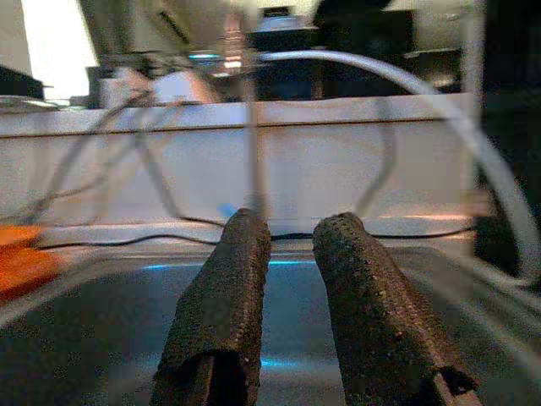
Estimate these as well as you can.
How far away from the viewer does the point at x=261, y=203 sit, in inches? Approximately 20.4in.
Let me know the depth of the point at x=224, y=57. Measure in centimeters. Approximately 32.5cm.
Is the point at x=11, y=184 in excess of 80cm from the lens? Nope.
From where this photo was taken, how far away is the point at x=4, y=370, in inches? 12.9in from the camera.
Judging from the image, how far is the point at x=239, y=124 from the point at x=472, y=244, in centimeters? Estimated: 37.2cm.
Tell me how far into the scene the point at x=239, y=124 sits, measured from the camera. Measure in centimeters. The point at x=239, y=124 sits about 53.7cm away.
